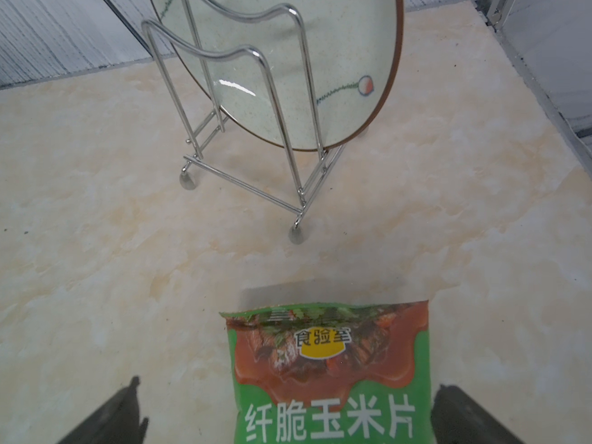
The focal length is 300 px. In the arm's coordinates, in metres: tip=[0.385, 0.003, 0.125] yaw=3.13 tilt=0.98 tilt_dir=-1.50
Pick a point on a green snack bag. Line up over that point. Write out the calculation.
Green snack bag: pixel (331, 399)
Going straight down, the gripper lands at: (307, 396)
Offset right in the picture ≈ 0.012 m
Offset up in the picture ≈ -0.001 m
Picture right, in the arm's axes = (cos(yaw), sin(yaw)) = (cos(3.13), sin(3.13)) = (-1.000, 0.012)
Picture up, in the arm's axes = (-sin(yaw), cos(yaw)) = (-0.012, -1.000)
Move = offset right × picture right + offset up × picture up = 0.012 × (-1.000, 0.012) + (-0.001) × (-0.012, -1.000) = (-0.012, 0.001) m
Target = tip + move = (0.385, 0.003) + (-0.012, 0.001) = (0.373, 0.004) m
Distance to move = √((-0.012)² + 0.001²) = 0.012 m
Lined up to begin with (within 0.02 m)? 0.012 < 0.02, so yes
